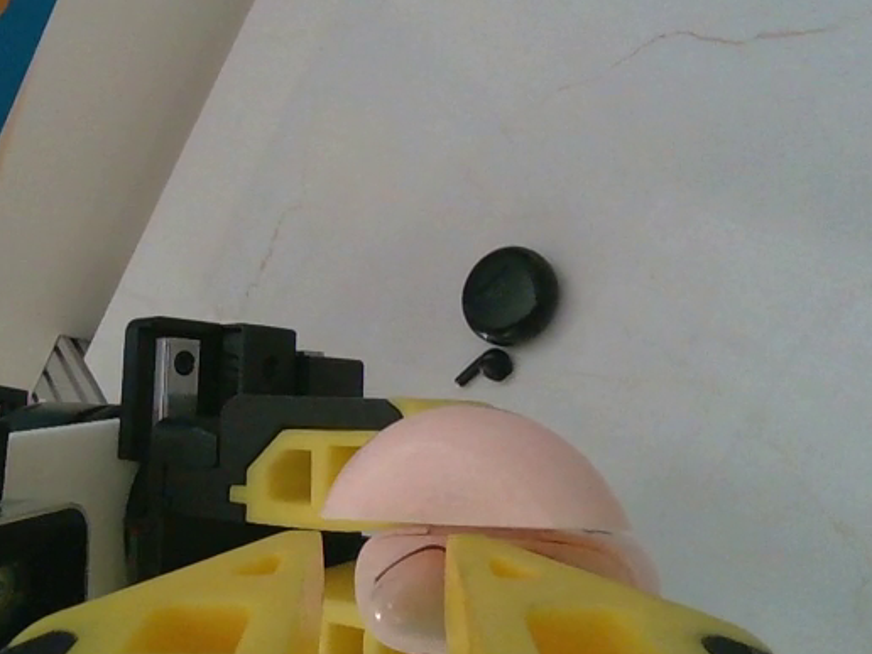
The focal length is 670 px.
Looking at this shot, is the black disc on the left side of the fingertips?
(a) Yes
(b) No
b

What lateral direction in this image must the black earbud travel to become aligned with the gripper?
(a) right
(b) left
b

